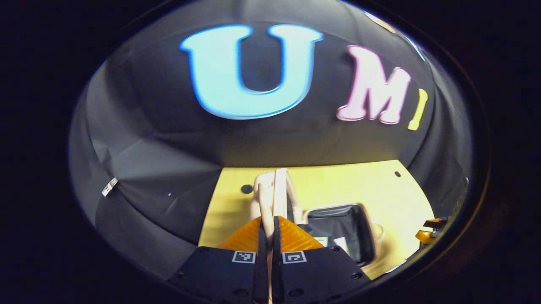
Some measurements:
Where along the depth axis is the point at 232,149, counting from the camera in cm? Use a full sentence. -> The image puts the point at 232,149 at a depth of 48.9 centimetres.
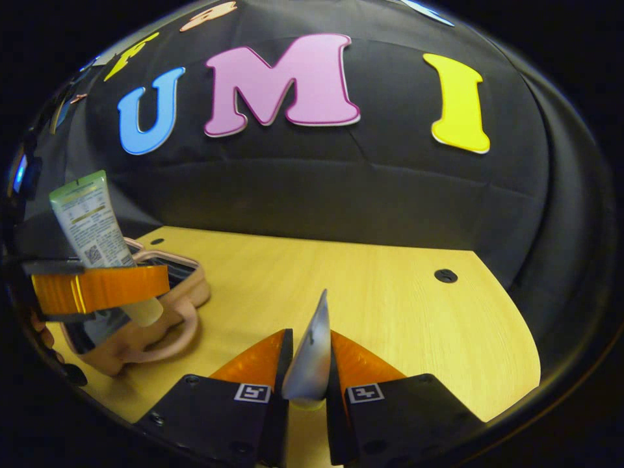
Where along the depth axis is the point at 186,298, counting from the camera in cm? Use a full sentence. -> The image puts the point at 186,298 at a depth of 28.2 centimetres.
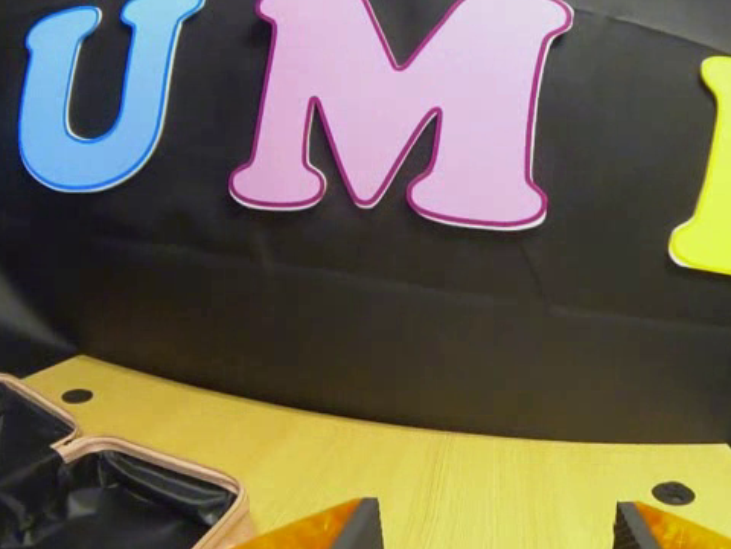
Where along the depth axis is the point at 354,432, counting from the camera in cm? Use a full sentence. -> The image puts the point at 354,432 at a depth of 64.0 centimetres.
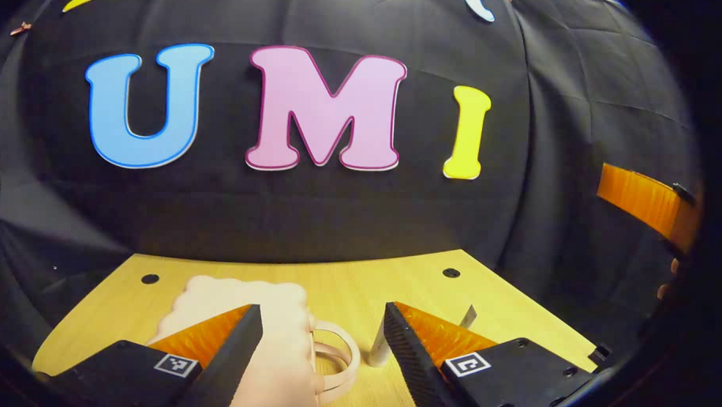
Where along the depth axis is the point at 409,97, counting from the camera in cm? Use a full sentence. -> The image puts the point at 409,97 at a depth of 56.7 centimetres.
